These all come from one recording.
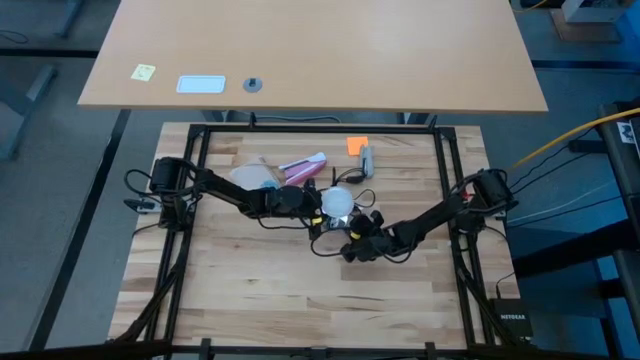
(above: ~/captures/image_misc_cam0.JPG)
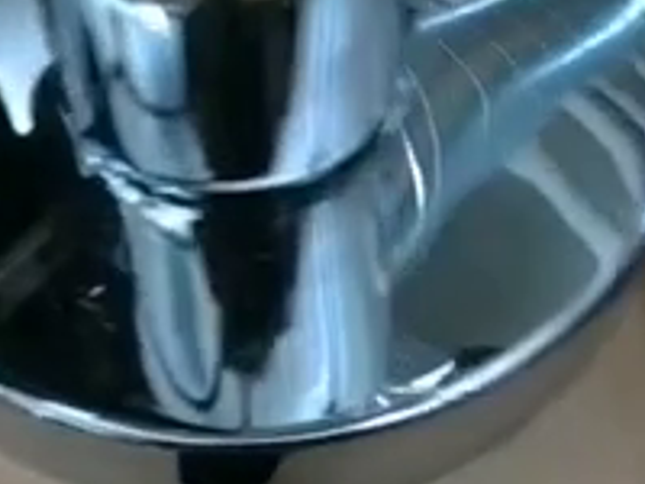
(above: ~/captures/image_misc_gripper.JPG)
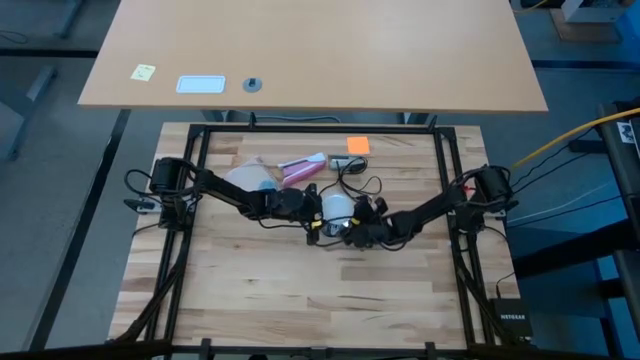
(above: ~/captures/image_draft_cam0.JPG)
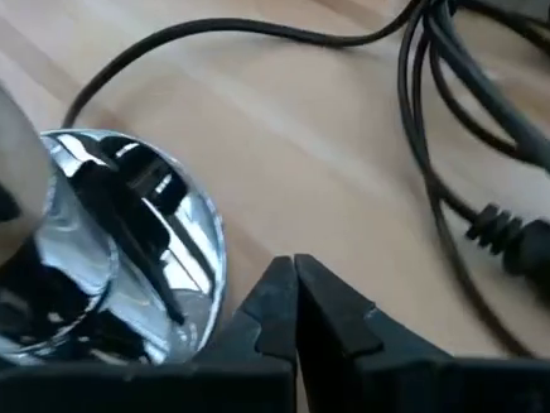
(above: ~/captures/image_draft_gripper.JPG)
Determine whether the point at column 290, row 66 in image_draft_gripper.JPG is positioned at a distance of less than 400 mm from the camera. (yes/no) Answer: Yes
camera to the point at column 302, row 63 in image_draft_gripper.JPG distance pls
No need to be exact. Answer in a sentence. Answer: The distance from the camera to the point at column 302, row 63 in image_draft_gripper.JPG is 176 mm.
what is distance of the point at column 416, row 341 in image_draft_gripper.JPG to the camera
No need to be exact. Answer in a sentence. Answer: The camera sees the point at column 416, row 341 in image_draft_gripper.JPG at a depth of 63 mm.
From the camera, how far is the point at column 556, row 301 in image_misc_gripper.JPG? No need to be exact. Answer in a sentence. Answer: The point at column 556, row 301 in image_misc_gripper.JPG is at a depth of 105 mm.
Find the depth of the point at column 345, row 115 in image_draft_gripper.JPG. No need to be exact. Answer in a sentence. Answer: The distance between the lens and the point at column 345, row 115 in image_draft_gripper.JPG is 157 mm.
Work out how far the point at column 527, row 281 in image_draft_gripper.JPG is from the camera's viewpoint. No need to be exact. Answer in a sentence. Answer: From where the picture was taken, the point at column 527, row 281 in image_draft_gripper.JPG is about 119 mm away.
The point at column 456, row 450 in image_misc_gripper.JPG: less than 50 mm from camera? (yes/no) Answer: No
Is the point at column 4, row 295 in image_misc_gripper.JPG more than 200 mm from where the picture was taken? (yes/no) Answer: No
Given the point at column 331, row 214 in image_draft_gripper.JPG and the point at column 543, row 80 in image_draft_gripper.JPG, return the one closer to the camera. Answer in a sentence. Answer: Looking at the point at column 331, row 214 in image_draft_gripper.JPG and the point at column 543, row 80 in image_draft_gripper.JPG, what sits nearer the lens is the point at column 331, row 214 in image_draft_gripper.JPG.
